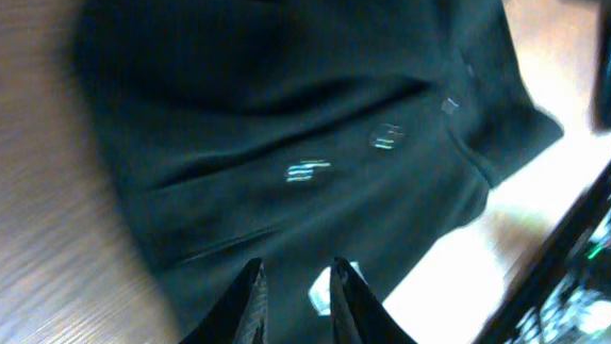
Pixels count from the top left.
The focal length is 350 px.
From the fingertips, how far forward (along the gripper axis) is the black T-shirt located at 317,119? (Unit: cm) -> 11.4 centimetres.
